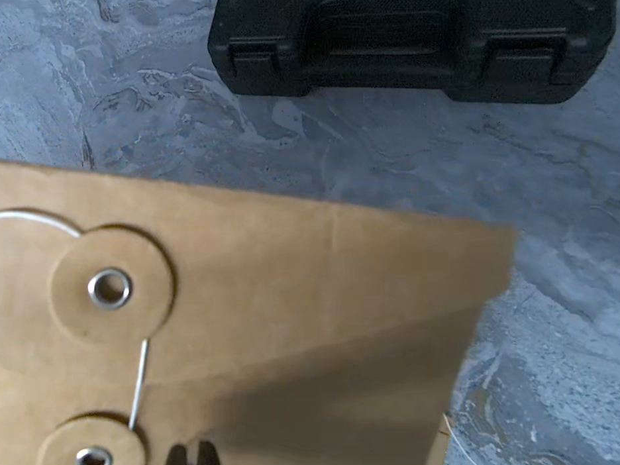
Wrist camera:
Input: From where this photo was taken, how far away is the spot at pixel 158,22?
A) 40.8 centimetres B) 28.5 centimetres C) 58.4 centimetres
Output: A
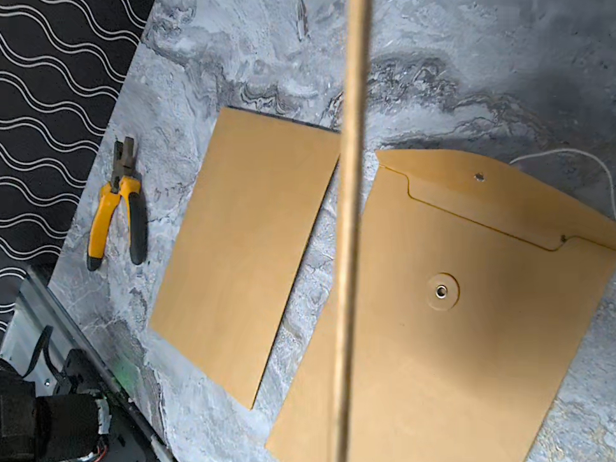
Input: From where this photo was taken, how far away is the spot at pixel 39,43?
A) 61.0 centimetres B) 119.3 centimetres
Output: A
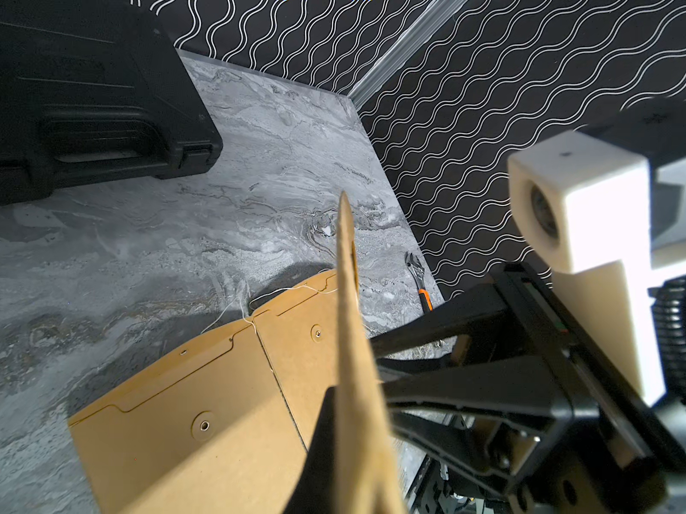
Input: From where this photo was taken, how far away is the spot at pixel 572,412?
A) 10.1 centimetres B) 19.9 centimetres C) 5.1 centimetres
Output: A
